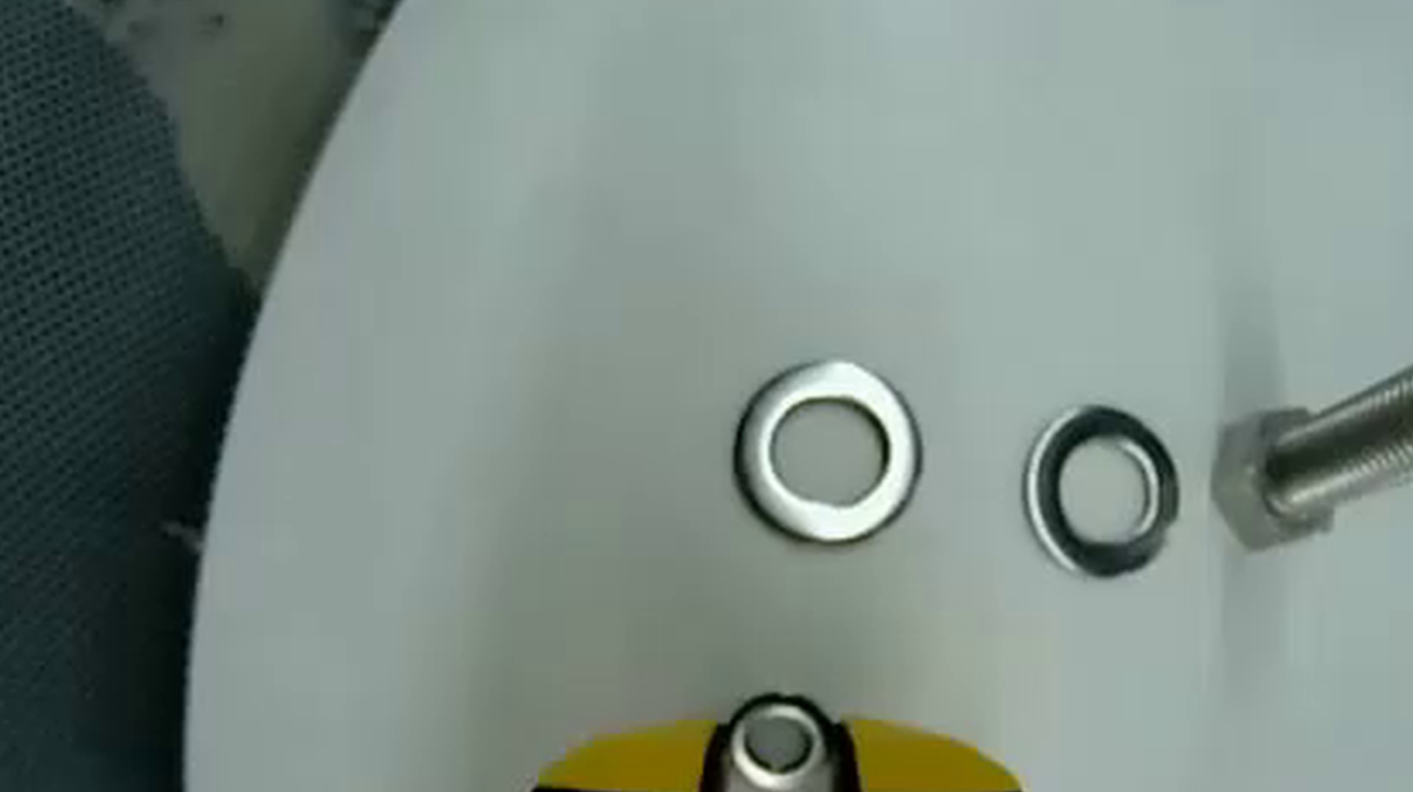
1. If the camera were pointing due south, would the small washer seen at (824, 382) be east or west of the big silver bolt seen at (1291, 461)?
east
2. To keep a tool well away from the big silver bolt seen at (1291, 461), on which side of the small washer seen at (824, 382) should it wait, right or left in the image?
left
